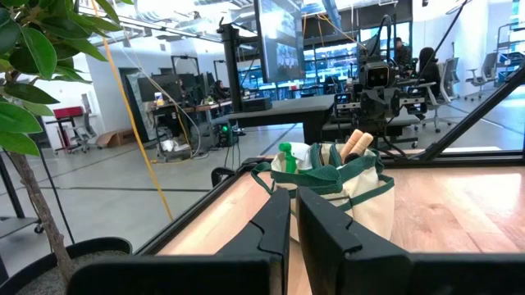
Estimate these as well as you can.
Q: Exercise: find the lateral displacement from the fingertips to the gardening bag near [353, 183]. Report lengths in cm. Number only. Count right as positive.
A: 9.7
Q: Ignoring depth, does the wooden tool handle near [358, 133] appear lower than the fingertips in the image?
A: no
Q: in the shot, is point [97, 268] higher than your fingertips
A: no
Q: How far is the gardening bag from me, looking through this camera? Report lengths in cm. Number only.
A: 32.4
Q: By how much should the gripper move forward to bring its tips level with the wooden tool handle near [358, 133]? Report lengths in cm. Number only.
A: 32.8
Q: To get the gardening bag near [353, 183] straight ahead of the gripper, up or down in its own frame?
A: down
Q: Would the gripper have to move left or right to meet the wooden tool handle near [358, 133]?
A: right
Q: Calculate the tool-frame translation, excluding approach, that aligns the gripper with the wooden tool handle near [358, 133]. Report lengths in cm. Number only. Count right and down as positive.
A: 14.4, 7.0
